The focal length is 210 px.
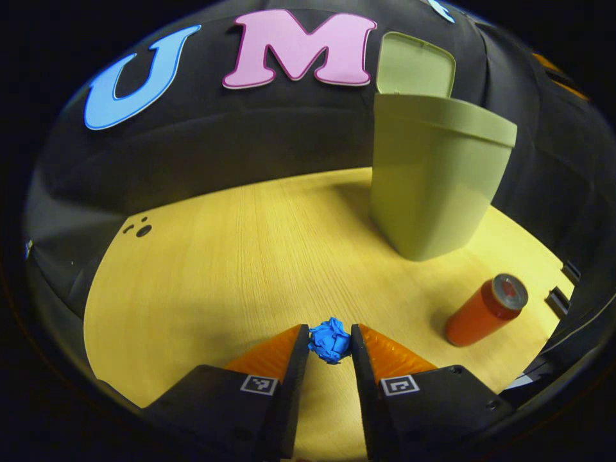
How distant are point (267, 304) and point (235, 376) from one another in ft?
0.650

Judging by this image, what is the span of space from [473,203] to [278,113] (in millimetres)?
436

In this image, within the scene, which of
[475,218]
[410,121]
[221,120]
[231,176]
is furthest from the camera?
[231,176]

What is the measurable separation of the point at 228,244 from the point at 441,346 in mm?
385

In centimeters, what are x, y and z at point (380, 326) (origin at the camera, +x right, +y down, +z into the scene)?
(8.7, 13.5, 21.8)

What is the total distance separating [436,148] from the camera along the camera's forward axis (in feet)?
0.625

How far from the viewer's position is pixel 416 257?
0.974 feet

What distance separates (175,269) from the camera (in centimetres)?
30.6

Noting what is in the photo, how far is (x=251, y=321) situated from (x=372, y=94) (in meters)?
0.601

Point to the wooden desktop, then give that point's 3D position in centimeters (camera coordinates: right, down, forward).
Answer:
(224, 269), at (-13.6, 6.8, 30.9)

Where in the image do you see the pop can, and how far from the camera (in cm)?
(485, 310), 13.6 cm

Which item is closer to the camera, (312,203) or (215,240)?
(215,240)

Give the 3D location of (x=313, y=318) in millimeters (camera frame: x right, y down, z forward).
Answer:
(5, 124, 235)

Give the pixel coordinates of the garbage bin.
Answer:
[435,176]

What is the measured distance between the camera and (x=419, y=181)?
23.8cm

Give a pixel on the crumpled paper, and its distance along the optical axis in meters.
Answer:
(330, 341), 0.120 meters

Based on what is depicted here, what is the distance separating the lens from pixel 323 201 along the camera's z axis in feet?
1.533

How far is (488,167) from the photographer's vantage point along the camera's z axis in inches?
7.37

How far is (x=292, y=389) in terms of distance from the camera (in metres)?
0.061

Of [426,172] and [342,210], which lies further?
[342,210]

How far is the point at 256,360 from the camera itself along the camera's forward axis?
0.281 ft
